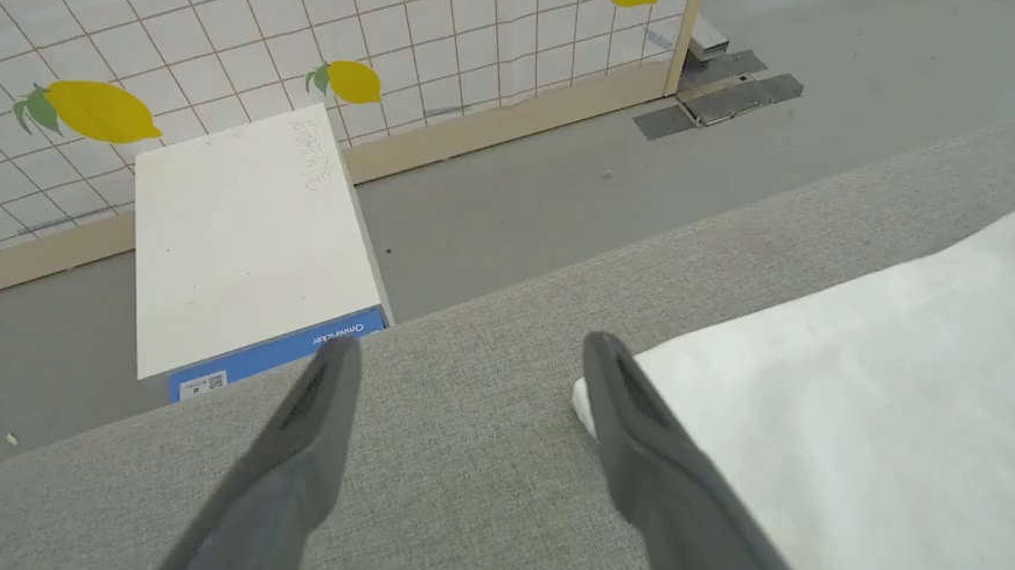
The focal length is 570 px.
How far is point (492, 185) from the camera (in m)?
0.77
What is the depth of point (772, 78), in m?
0.82
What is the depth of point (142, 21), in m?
0.53
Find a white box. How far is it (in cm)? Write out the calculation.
Location: (260, 283)
Edges: (136, 284), (360, 214)
Apparent size = sqrt((360 - 136)^2 + (284 - 214)^2) = 235 px
Real size ≈ 22.8 cm
Distance = focal length * real size / apparent size = 570 * 22.8 / 235 = 55.3 cm
